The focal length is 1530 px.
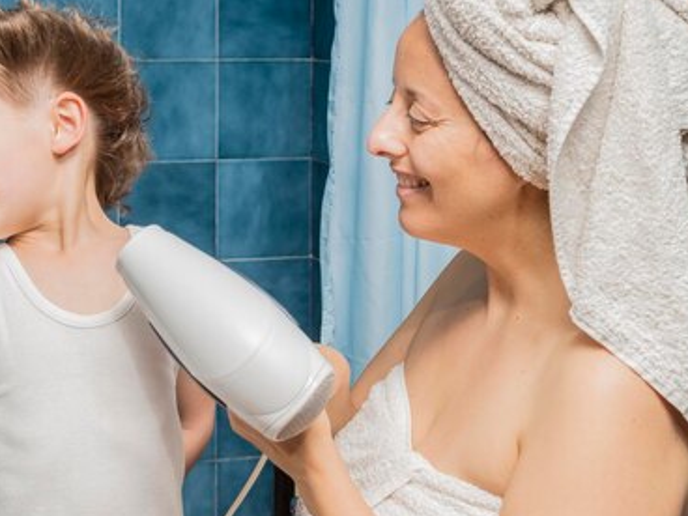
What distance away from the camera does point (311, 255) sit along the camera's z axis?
3281mm

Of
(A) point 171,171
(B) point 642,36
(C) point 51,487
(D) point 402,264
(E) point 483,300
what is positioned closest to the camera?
(B) point 642,36

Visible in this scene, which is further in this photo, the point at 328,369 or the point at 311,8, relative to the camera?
the point at 311,8

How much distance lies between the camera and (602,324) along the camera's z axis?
3.82ft

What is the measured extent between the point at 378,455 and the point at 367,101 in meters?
1.19

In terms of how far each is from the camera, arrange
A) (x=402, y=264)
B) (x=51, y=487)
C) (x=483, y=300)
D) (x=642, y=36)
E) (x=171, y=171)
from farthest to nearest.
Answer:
(x=171, y=171), (x=402, y=264), (x=51, y=487), (x=483, y=300), (x=642, y=36)

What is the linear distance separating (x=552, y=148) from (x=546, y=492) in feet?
0.86

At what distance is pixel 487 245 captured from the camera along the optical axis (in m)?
1.31

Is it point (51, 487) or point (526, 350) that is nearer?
point (526, 350)

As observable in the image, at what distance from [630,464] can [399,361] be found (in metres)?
0.37

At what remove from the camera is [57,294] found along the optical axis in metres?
1.68

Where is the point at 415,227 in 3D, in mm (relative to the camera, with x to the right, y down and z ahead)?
(61, -26, 1300)

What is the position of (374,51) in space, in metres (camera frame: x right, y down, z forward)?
(0.05, -0.33, 2.41)

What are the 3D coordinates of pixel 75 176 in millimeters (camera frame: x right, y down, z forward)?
(-302, -91, 1709)

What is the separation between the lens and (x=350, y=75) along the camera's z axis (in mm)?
2501

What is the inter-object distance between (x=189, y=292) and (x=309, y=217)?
2.00 metres

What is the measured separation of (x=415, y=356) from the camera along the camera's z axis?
1430 mm

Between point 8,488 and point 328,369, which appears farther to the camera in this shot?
point 8,488

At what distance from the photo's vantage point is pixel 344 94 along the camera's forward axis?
251 centimetres

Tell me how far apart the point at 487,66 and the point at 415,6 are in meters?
1.19

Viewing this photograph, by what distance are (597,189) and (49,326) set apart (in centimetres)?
72

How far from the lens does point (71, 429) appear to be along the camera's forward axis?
5.44 ft

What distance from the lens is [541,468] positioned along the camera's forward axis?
3.87ft
